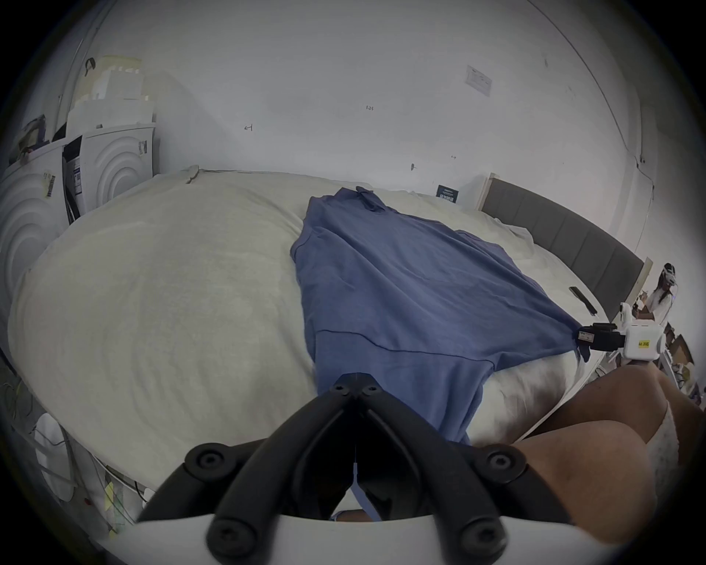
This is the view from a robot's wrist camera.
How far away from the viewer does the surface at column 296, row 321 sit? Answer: 21.0 cm
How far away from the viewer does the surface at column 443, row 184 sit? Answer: 122.7 cm
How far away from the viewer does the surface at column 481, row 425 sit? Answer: 14.8 cm
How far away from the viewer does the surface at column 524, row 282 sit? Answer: 36.9 cm
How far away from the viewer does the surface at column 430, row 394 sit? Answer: 16.1 cm
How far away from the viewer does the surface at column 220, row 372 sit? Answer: 14.4 cm
